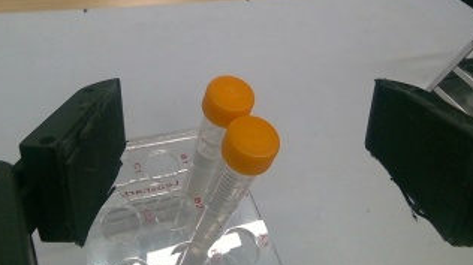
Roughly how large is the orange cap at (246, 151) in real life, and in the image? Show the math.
Actual size: about 2.2 cm
Edge pixels: (236, 172), (263, 119)
Apparent size = sqrt((263 - 236)^2 + (172 - 119)^2) = 59 px
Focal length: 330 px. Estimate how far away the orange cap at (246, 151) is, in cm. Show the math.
Depth = focal length * actual size / apparent size = 330 * 2.2 / 59 = 12.3 cm
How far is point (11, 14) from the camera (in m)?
0.319
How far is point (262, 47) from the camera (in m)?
0.357
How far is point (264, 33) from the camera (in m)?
0.375
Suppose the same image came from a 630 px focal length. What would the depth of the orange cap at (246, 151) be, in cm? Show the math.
Depth = focal length * actual size / apparent size = 630 * 2.2 / 59 = 23.5 cm
